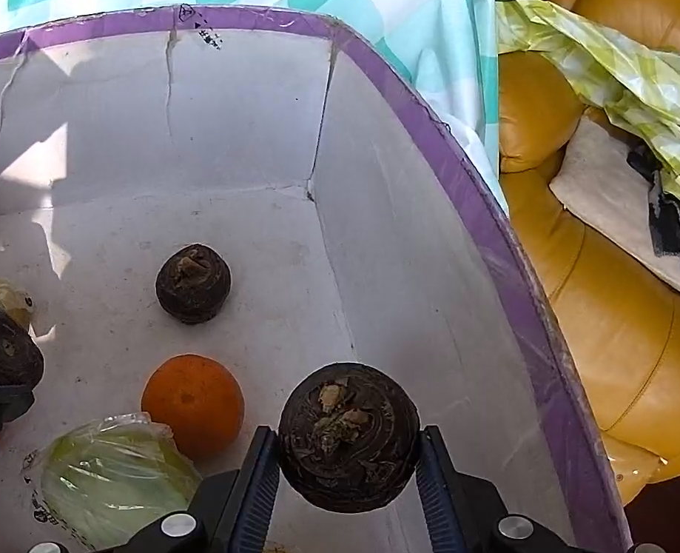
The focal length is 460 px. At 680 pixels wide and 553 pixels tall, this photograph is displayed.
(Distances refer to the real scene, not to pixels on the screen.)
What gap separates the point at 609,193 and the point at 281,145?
70.7 centimetres

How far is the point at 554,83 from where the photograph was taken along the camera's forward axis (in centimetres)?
81.5

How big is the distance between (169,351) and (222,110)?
133mm

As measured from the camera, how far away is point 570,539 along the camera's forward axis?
8.1cm

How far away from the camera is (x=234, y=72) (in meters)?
0.22

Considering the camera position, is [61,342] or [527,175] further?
[527,175]

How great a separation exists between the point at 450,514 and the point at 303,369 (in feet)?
0.45

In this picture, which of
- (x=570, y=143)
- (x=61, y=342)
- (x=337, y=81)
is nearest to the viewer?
(x=61, y=342)

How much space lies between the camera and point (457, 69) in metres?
0.21

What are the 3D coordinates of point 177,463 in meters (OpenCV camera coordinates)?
(-0.049, 0.055, 0.122)

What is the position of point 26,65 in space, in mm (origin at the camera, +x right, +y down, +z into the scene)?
(-162, -116, 179)

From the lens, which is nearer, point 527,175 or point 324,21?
point 324,21

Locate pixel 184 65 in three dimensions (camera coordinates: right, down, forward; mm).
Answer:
(-81, -113, 214)

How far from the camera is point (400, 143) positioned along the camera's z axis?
169 mm

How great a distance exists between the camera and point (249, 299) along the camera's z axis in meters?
0.23

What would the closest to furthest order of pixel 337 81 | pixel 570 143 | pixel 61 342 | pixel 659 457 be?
pixel 61 342, pixel 337 81, pixel 659 457, pixel 570 143

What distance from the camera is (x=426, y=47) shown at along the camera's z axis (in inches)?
8.76

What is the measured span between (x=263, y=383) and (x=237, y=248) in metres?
0.08

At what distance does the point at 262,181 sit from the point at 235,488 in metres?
0.22

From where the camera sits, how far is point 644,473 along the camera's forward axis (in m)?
0.66

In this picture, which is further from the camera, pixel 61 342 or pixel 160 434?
pixel 61 342

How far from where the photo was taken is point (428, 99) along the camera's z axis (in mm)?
223

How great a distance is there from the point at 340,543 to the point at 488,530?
0.371 feet
